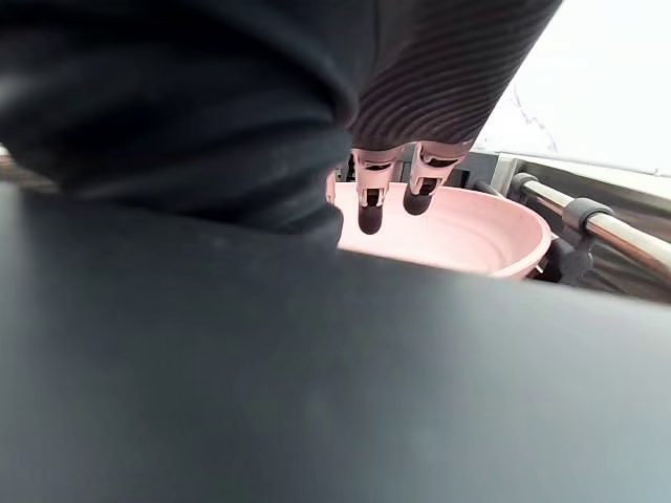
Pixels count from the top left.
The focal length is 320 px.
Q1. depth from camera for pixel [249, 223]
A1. 5.1 cm.

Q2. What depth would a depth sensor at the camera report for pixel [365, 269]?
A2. 4.3 cm.

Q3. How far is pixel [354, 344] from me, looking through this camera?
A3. 3.5 cm.

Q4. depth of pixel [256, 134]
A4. 4.6 cm.

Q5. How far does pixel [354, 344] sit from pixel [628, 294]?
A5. 12.0 cm.

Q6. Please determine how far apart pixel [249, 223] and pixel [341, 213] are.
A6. 2.4 cm.

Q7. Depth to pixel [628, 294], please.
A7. 10.5 cm.

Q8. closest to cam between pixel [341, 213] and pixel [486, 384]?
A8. Pixel [486, 384].

